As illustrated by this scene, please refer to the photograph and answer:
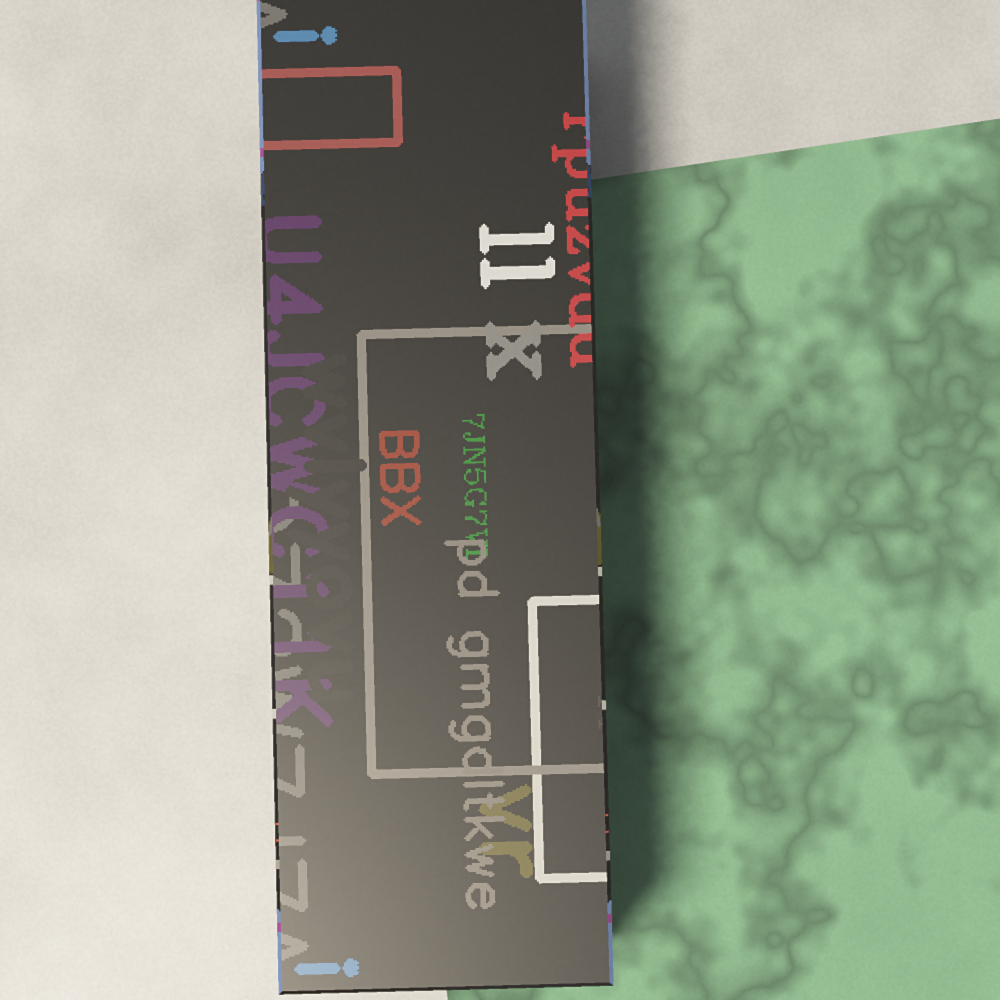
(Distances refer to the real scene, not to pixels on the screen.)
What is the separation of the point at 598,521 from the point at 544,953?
0.085 metres

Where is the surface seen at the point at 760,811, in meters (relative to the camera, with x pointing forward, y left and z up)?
(0.623, -0.057, -0.068)

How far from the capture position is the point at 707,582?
0.626 metres

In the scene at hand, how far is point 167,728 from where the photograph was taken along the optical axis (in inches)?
24.57

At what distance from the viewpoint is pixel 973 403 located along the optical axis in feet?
2.060

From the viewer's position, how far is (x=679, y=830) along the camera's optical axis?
24.53 inches

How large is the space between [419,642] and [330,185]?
9.1 cm

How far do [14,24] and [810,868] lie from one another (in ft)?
0.843

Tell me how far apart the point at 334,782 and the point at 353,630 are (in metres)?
0.030

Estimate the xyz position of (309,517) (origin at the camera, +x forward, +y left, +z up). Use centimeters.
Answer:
(55.4, 3.7, -0.3)

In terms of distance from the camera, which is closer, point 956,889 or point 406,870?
point 406,870

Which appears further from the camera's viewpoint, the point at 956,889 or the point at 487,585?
the point at 956,889

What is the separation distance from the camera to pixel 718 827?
0.623 metres

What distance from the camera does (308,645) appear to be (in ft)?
1.814

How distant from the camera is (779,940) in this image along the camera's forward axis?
0.622 meters

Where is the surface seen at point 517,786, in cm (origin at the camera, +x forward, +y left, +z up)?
(55.2, -0.3, -5.6)

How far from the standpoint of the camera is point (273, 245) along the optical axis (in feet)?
1.827

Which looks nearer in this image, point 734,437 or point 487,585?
point 487,585

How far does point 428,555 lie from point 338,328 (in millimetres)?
48

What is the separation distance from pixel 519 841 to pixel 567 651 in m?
0.038

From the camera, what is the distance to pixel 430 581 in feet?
1.816
